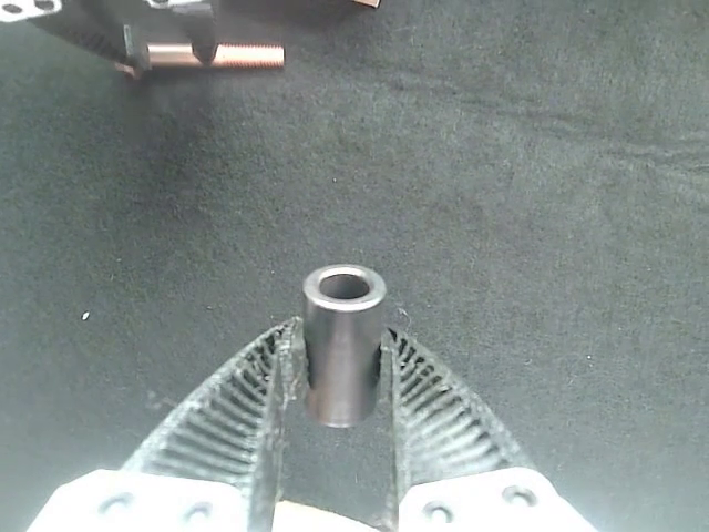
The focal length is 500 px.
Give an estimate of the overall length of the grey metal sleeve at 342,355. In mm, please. The maximum extent of the grey metal sleeve at 342,355 is roughly 42 millimetres.
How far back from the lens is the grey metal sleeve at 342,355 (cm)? The range from the camera to the grey metal sleeve at 342,355 is 12.0 centimetres.
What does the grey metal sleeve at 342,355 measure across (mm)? The grey metal sleeve at 342,355 is roughly 18 millimetres across.
